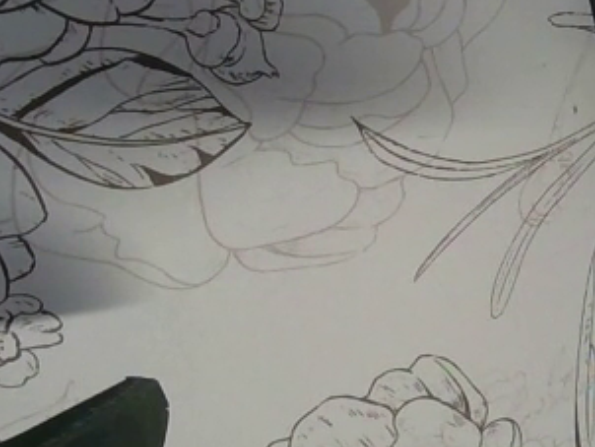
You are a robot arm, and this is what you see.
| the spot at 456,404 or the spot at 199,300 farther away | The spot at 456,404. |
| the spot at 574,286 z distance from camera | 9.0 inches. |
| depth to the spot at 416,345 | 8.3 inches. |
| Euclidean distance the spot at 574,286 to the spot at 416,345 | 2.2 inches. |
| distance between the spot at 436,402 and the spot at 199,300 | 3.3 inches. |
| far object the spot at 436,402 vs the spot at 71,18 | The spot at 436,402. |
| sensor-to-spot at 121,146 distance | 6.3 inches. |
